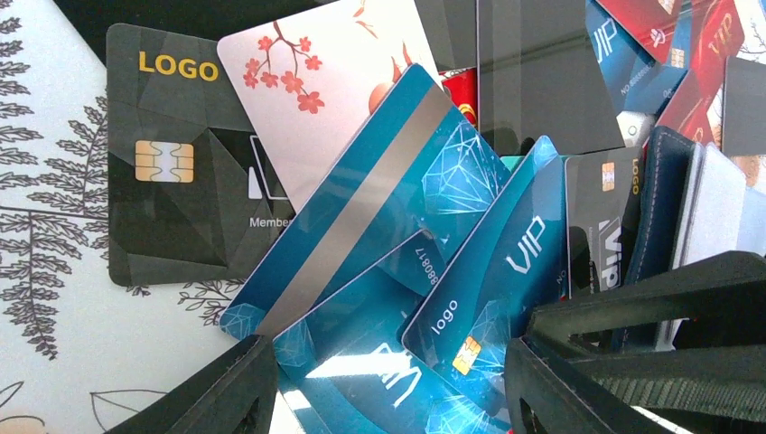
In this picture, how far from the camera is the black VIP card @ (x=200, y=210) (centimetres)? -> 8.8 cm
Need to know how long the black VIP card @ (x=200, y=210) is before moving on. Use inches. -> 2.1 in
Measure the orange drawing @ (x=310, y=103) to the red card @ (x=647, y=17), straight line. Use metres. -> 0.162 m
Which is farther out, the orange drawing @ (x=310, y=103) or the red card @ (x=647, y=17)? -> The red card
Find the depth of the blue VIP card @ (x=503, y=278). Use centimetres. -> 13.1 cm
